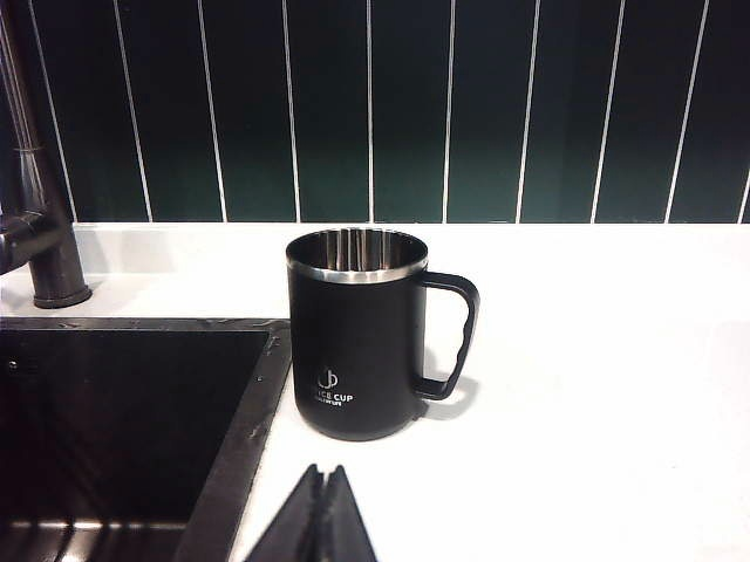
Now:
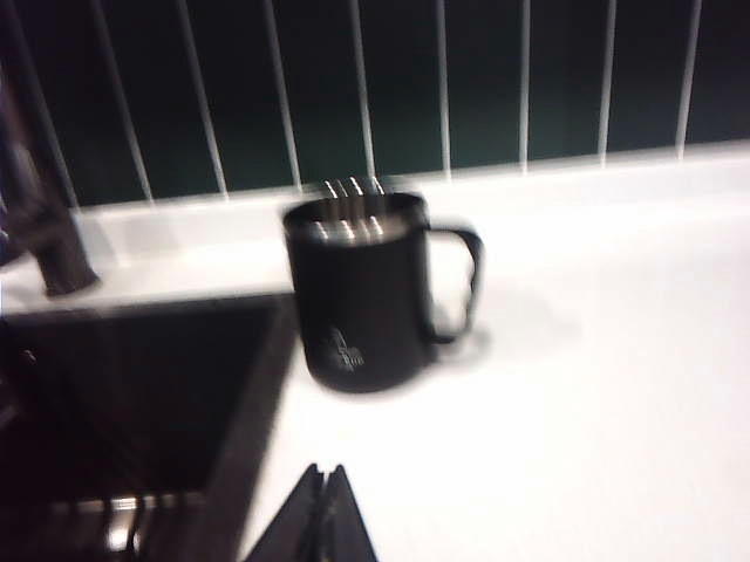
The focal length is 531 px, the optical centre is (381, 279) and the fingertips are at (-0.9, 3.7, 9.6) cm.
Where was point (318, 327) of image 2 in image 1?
[310, 361]
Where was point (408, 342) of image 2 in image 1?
[397, 384]
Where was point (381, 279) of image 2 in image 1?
[377, 318]
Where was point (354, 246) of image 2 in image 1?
[353, 282]
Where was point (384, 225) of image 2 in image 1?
[384, 264]
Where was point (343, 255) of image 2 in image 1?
[342, 291]
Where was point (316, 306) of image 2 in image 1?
[311, 339]
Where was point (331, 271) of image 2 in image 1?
[328, 305]
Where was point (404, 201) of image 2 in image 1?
[405, 244]
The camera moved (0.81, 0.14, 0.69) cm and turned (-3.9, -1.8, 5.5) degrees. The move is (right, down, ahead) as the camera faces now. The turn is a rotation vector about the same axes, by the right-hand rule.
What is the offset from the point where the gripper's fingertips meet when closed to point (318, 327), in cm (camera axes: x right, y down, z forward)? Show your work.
In image 1: (310, 361)
Lens distortion: small
Without the rotation = (310, 361) rotated by (3.9, 1.8, -5.5) degrees = (334, 330)
Parallax in x = 334 - 318 = 16 px
Pixels from centre = 334 - 381 = -47 px
Depth = (focal length * move right - pixels from centre * move ahead) / parallax = (531 * 0.81 - (-47) * 0.69) / 16 = (430.11 - (-32.43)) / 16 = 462.54 / 16 = 28.9 cm
Right of the camera = (x - centre x) * depth / focal length = (318 - 381) * 28.9 / 531 = -3.4 cm
Down from the camera = (y - centre y) * depth / focal length = (327 - 279) * 28.9 / 531 = 2.6 cm
From the fingertips = (right, down, depth) - fingertips = (-3.4, 2.6, 28.9) - (-0.9, 3.7, 9.6) = (-2.5, -1.1, 19.3) cm
Is that point where the fingertips would close? no
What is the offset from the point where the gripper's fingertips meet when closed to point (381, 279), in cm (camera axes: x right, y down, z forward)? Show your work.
In image 1: (377, 318)
Lens distortion: small
Without the rotation = (377, 318) rotated by (3.9, 1.8, -5.5) degrees = (396, 281)
Parallax in x = 396 - 381 = 15 px
Pixels from centre = 396 - 381 = 15 px
Depth = (focal length * move right - pixels from centre * move ahead) / parallax = (531 * 0.81 - 15 * 0.69) / 15 = (430.11 - 10.35) / 15 = 419.76 / 15 = 28.0 cm
Right of the camera = (x - centre x) * depth / focal length = (381 - 381) * 28.0 / 531 = 0.0 cm
Down from the camera = (y - centre y) * depth / focal length = (279 - 279) * 28.0 / 531 = 0.0 cm
From the fingertips = (right, down, depth) - fingertips = (0.0, 0.0, 28.0) - (-0.9, 3.7, 9.6) = (0.9, -3.7, 18.4) cm
Is that point where the fingertips would close? no
